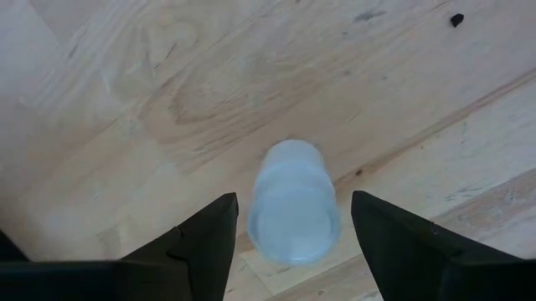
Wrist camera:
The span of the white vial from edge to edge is 3.2 centimetres.
